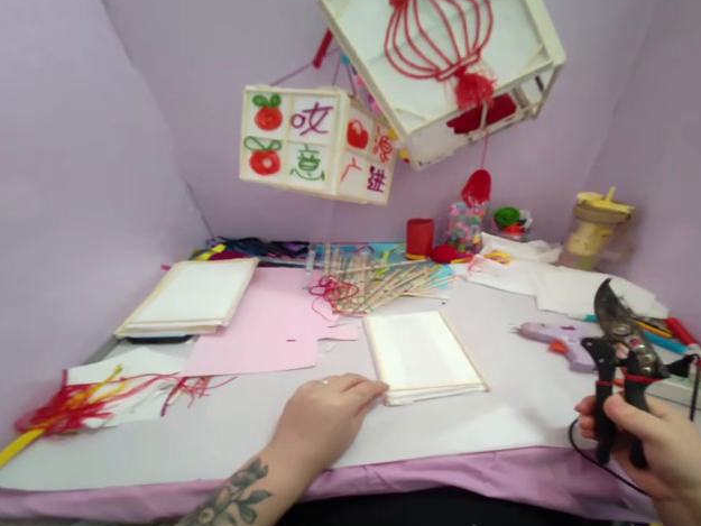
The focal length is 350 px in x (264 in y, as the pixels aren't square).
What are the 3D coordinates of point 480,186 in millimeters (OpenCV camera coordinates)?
(205, -157, 566)

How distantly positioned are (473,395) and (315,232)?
570 millimetres

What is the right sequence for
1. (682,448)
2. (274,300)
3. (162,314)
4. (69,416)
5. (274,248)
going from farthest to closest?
(274,248) > (274,300) > (162,314) > (69,416) > (682,448)

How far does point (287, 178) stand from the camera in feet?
1.771

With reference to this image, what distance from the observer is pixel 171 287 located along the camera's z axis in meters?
0.581

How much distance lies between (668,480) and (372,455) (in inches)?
9.51

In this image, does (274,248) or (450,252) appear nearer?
(450,252)

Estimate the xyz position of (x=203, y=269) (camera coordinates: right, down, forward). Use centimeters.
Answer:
(-23.0, 2.1, 63.1)

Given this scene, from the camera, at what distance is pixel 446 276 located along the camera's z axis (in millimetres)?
637

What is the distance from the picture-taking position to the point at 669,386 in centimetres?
31.2

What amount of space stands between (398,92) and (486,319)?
1.275ft

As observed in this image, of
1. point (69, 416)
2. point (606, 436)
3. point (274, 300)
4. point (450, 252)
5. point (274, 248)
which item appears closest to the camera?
point (606, 436)

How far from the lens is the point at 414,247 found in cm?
71.4

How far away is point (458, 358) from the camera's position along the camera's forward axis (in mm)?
411

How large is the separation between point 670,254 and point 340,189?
51.5 cm

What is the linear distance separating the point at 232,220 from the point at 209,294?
0.318 meters

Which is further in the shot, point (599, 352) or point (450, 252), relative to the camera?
point (450, 252)

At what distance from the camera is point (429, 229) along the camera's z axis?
0.700 metres

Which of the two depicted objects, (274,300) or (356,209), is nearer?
(274,300)

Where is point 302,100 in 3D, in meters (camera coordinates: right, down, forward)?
(-0.051, -0.258, 0.517)

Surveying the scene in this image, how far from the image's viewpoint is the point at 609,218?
0.534 m

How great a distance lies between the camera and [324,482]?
0.275 metres

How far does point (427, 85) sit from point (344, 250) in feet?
1.351
